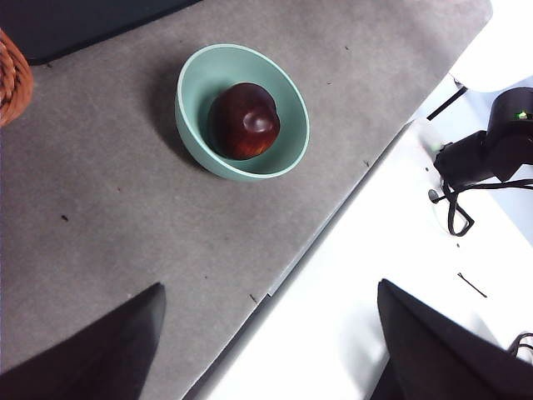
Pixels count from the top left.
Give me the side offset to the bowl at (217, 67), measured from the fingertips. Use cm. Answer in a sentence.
The off-center distance of the bowl at (217, 67) from the gripper centerline is 5 centimeters left.
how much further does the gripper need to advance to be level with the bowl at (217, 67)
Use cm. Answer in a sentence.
Projected onto the approach axis, the distance from the fingertips to the bowl at (217, 67) comes to 25 centimeters.
